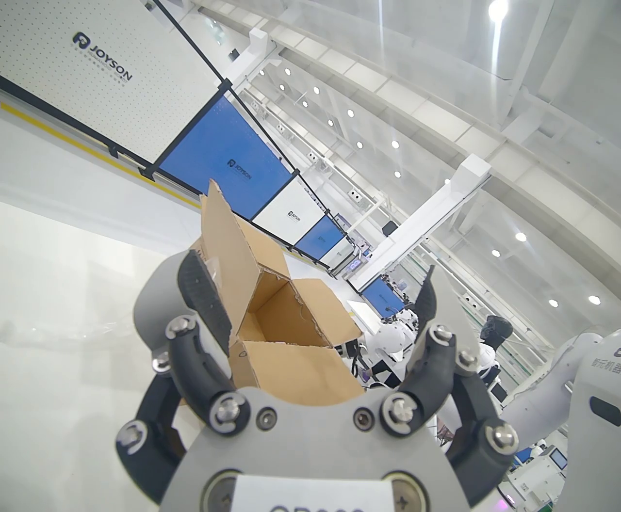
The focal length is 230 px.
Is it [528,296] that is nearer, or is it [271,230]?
[271,230]

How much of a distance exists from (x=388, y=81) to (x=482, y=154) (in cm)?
447.8

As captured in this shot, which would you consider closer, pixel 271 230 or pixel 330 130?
pixel 271 230

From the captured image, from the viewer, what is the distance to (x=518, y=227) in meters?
7.499

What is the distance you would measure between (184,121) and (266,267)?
7.327 feet

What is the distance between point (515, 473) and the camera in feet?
13.593

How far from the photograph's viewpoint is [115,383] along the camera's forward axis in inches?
11.56

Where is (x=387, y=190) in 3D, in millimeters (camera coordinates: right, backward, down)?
(2990, -9686, -2758)

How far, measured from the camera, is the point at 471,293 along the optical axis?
8.954 m

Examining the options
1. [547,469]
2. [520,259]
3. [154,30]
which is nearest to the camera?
[154,30]

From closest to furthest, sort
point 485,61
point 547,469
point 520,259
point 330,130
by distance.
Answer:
1. point 547,469
2. point 485,61
3. point 520,259
4. point 330,130

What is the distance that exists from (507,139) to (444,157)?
197.8 centimetres

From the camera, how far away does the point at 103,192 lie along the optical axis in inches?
59.52

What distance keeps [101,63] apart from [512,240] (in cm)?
1059.9

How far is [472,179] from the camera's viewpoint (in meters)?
7.026

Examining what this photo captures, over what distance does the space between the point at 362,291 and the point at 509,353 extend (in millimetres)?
5968

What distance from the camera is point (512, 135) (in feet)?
22.458

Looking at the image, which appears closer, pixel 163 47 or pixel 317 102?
pixel 163 47

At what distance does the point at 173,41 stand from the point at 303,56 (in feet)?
34.774

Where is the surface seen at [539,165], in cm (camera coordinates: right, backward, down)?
(672.7, -652.8, -275.7)

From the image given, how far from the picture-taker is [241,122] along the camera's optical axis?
2.394 metres

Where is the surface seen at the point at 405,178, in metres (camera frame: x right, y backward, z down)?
(3.693, -9.539, -3.207)

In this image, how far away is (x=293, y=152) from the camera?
952.9 centimetres
